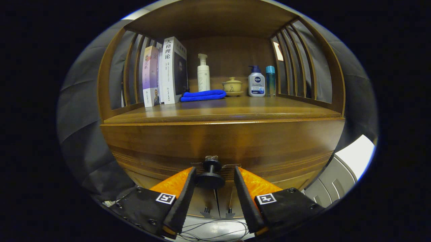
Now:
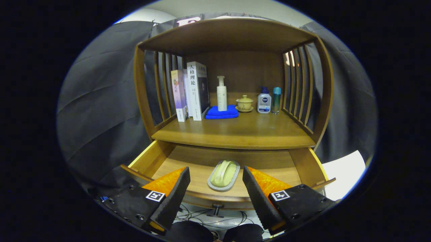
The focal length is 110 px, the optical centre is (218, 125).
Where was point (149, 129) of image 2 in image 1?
[104, 114]
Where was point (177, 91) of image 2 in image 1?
[147, 67]
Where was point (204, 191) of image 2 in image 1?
hidden
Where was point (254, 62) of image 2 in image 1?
[241, 46]
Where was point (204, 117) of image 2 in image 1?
[180, 99]
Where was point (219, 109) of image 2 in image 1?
[200, 91]
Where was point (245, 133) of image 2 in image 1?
[241, 106]
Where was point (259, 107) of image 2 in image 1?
[251, 88]
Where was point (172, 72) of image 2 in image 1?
[146, 48]
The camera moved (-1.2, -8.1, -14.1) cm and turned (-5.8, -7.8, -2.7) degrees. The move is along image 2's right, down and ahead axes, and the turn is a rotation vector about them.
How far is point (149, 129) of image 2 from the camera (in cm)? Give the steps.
Same point in image 1: (104, 114)
Lens distortion: too large to triangulate
Estimated depth ≈ 32.3 cm
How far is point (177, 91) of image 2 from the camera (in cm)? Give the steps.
Same point in image 1: (147, 67)
Lens distortion: too large to triangulate
Estimated depth ≈ 37.6 cm
